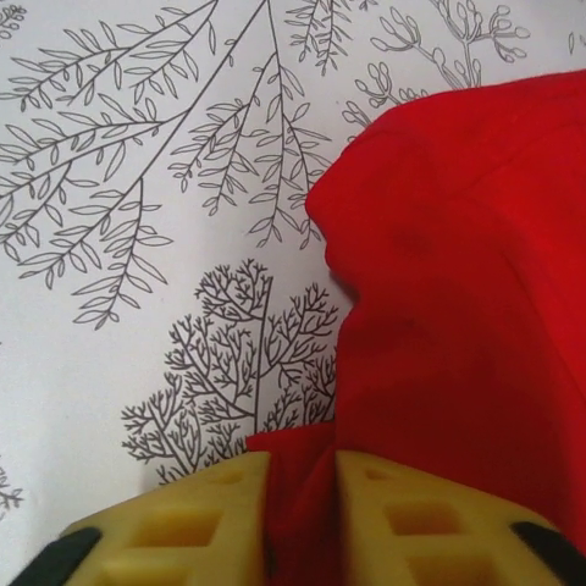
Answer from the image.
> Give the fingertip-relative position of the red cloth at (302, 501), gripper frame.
left: 0.1 cm, down: 0.4 cm, back: 0.3 cm
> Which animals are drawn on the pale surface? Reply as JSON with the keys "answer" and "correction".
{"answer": null, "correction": "The drawings on the pale surface show plants, not animals."}
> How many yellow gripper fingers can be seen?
Two yellow gripper fingers can be seen.
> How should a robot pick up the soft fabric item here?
Pinch a fold or edge of the fabric between the fingers and lift it slowly, so it doesn't slip or snag.
